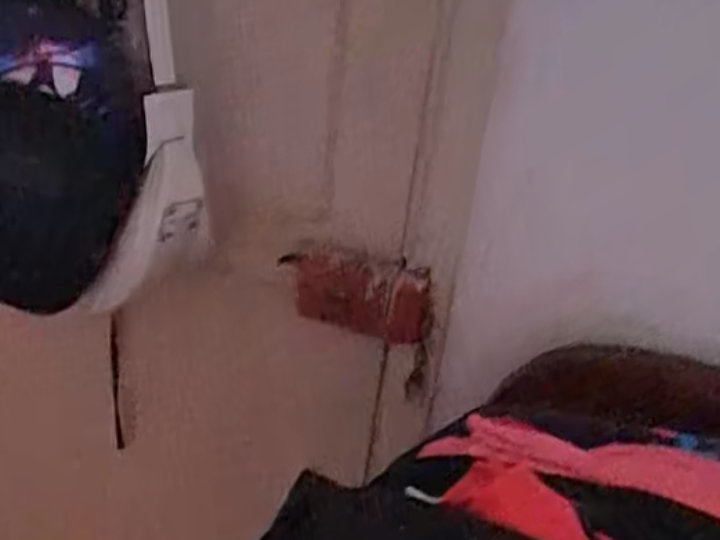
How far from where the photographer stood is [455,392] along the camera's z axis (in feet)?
3.554

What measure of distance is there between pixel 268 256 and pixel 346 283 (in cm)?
10.1

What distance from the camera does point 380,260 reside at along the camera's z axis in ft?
3.375

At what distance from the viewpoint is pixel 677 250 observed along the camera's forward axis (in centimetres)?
97.7

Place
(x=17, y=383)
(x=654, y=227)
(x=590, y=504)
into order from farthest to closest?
(x=17, y=383) > (x=654, y=227) > (x=590, y=504)

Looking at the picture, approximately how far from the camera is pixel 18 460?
182.1 cm

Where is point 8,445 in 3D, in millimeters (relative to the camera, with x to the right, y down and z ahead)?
(-662, 331, 1809)

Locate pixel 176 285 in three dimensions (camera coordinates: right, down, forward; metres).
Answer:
(-0.211, 0.018, 1.106)

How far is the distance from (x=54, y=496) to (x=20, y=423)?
173mm

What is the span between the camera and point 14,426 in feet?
5.935

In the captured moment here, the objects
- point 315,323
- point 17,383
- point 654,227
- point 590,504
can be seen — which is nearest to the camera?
point 590,504

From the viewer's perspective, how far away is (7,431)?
1800 mm

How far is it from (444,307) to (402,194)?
129 millimetres

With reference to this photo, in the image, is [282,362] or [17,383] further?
[17,383]

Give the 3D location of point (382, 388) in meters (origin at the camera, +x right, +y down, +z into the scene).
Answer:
(0.026, 0.138, 1.109)

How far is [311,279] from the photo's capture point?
3.434 feet

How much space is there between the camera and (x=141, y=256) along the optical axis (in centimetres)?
110.4

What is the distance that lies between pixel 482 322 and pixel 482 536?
436 mm

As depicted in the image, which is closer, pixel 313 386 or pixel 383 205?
pixel 383 205

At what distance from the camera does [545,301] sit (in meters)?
1.027

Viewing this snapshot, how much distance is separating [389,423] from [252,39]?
47.7 cm

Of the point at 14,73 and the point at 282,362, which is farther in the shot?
the point at 282,362

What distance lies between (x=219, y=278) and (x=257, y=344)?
0.315 ft
